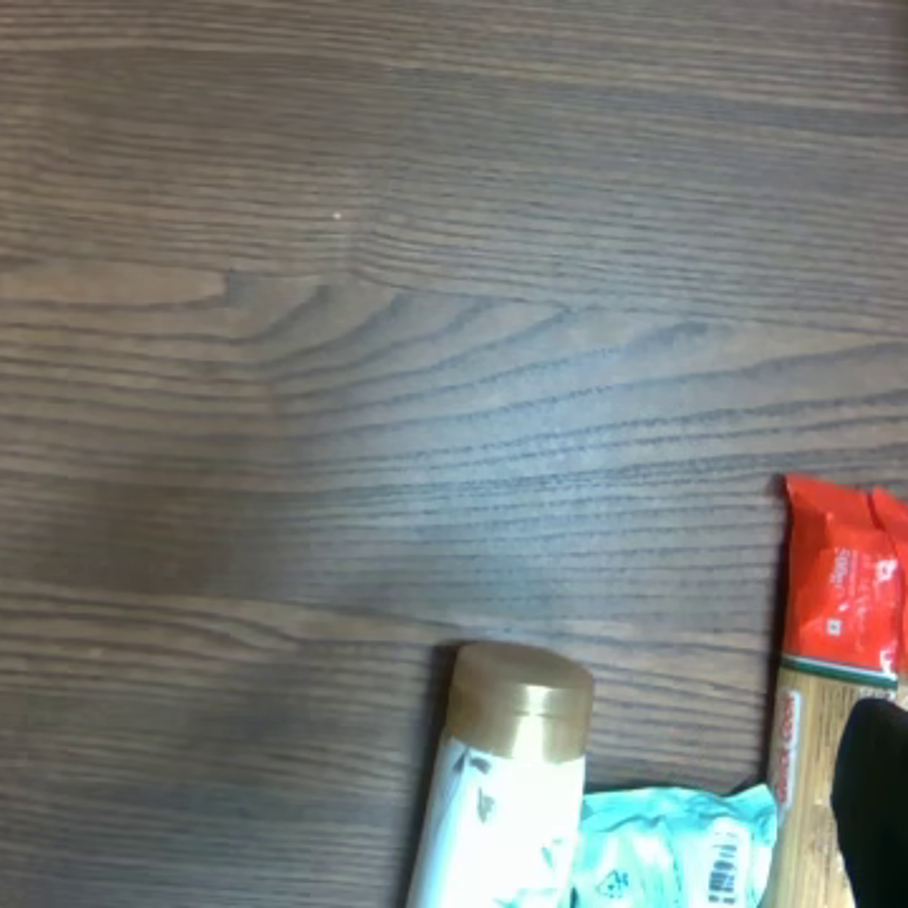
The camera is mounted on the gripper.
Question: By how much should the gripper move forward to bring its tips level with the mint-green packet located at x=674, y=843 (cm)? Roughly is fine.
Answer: About 12 centimetres.

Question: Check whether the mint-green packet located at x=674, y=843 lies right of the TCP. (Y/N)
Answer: Y.

